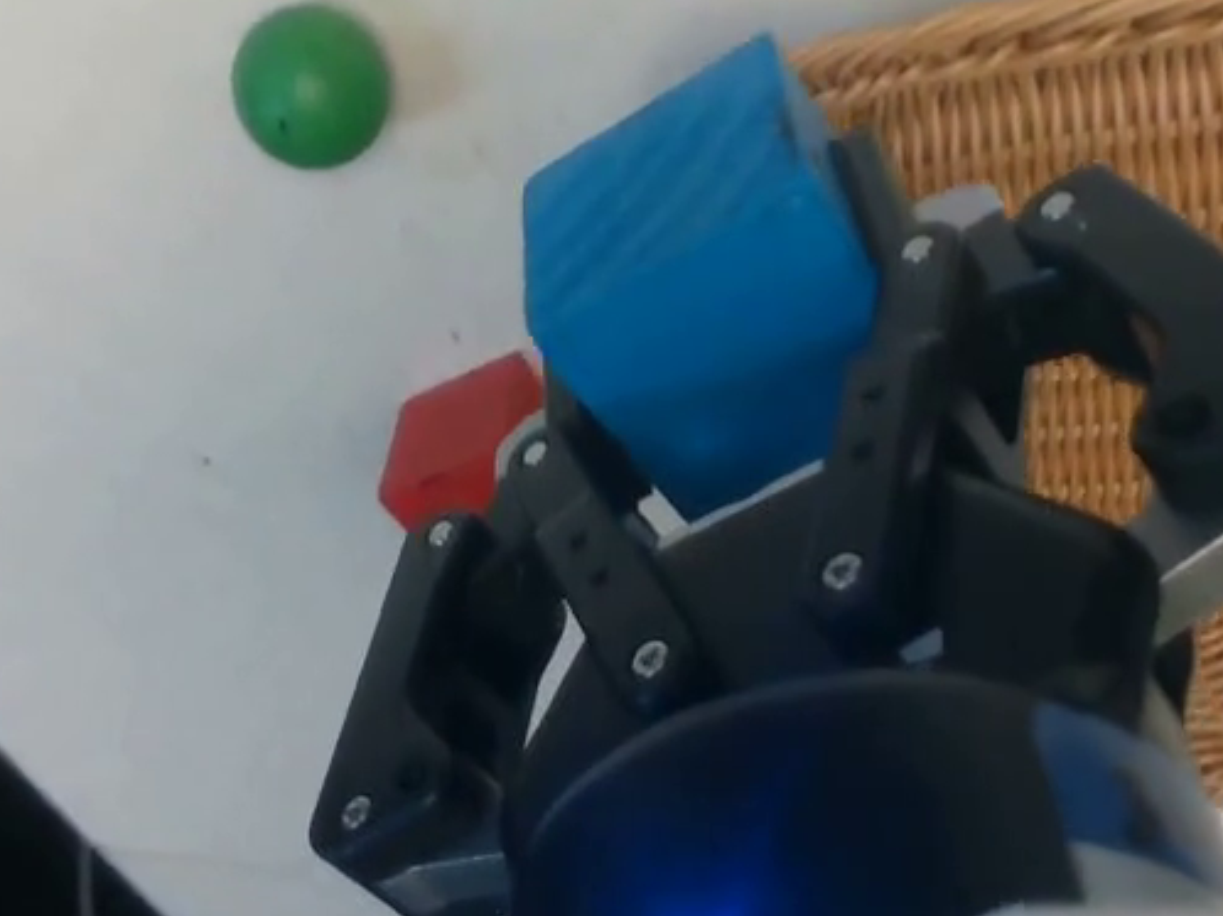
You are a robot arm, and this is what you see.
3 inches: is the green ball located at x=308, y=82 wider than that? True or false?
False

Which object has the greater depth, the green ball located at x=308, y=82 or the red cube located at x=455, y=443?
The red cube

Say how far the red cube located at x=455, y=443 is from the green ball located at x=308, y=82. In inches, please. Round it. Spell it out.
Five inches

